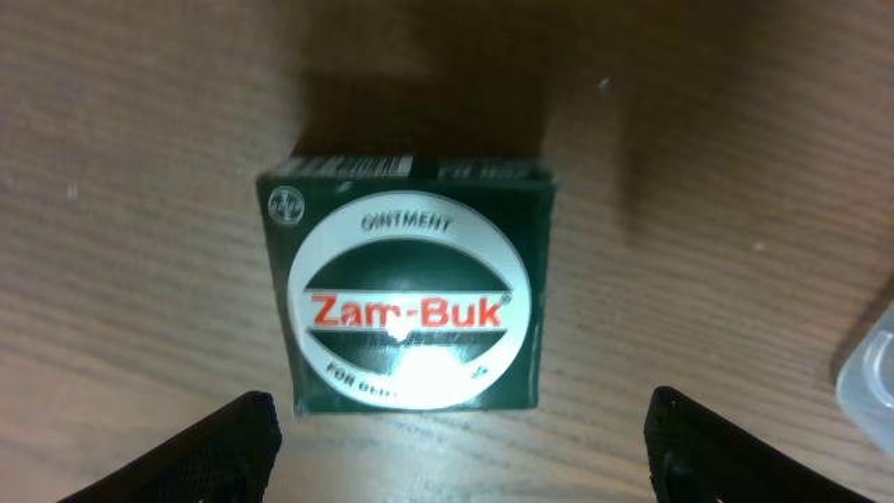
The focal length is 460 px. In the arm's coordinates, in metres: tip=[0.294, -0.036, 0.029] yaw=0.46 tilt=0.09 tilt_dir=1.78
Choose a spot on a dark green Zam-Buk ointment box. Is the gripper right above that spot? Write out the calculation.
Dark green Zam-Buk ointment box: pixel (405, 285)
Going straight down, the gripper lands at: (444, 381)
Gap right in the image: about -0.008 m
Gap up in the image: about 0.024 m
Image right, in the arm's axes = (cos(yaw), sin(yaw)) = (cos(0.46), sin(0.46)) = (0.896, 0.444)
Image up, in the arm's axes = (-sin(yaw), cos(yaw)) = (-0.444, 0.896)
Move = gap right * image right + gap up * image up = -0.008 * (0.896, 0.444) + 0.024 * (-0.444, 0.896) = (-0.018, 0.018) m
Target = tip + move = (0.294, -0.036) + (-0.018, 0.018) = (0.276, -0.018) m
Length of the move = sqrt((-0.018)^2 + 0.018^2) = 0.025 m
Lined up (within 0.02 m)? 0.025 >= 0.02, so no
